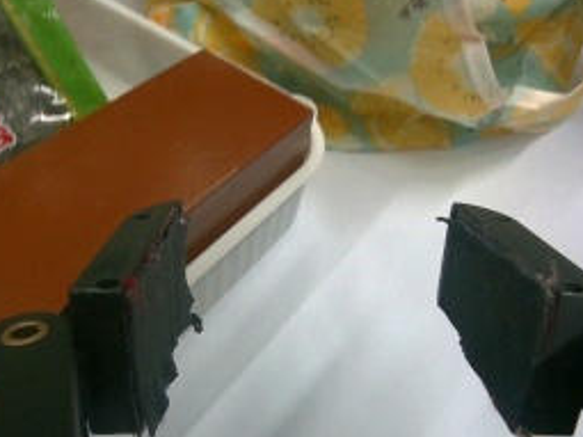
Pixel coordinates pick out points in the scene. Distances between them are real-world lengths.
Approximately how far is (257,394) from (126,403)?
0.095 meters

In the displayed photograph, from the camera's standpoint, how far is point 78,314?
6.6cm

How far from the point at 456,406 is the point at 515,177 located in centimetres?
12.0

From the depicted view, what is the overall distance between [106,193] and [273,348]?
0.257 feet

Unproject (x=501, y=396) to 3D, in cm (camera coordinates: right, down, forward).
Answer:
(3.5, 3.0, 8.4)

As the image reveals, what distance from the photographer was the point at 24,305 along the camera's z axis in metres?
0.105

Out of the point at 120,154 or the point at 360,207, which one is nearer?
the point at 120,154

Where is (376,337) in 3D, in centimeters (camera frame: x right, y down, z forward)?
(3.0, 4.2, 17.8)

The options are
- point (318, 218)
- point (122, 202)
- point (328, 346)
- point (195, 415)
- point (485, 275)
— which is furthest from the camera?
point (318, 218)

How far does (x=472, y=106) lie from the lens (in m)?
0.176

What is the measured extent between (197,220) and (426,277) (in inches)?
4.08

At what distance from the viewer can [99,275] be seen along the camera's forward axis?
0.070 m

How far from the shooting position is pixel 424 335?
0.181m

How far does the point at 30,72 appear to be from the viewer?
0.509 feet

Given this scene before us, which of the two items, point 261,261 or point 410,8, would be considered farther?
point 261,261

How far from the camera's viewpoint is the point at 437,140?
9.26 inches

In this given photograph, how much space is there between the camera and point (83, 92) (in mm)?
165
